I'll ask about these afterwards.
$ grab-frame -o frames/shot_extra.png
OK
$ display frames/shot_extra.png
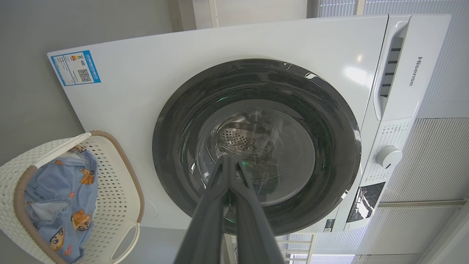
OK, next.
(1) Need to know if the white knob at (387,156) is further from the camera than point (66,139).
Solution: Yes
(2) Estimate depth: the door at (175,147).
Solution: ~39.6cm
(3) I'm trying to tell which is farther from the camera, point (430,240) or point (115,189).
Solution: Point (430,240)
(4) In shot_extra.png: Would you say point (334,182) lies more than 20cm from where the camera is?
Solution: Yes
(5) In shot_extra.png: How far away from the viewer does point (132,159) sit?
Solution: ~46.6cm
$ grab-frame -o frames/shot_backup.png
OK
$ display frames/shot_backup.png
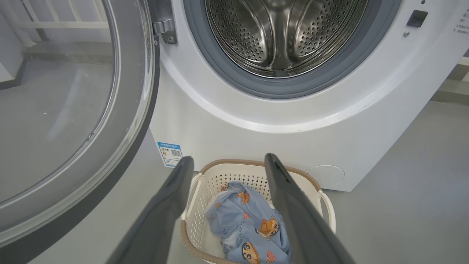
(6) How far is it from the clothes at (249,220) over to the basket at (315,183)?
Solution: ~16.3cm
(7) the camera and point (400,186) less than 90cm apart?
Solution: Yes
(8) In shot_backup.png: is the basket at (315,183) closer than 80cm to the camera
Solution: Yes
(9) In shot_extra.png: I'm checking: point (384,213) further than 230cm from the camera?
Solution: No
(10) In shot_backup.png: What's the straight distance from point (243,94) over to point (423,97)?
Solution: ~31.5cm
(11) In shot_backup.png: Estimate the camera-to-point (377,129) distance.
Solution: ~35.5cm
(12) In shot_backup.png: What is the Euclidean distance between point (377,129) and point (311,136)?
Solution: ~12.4cm
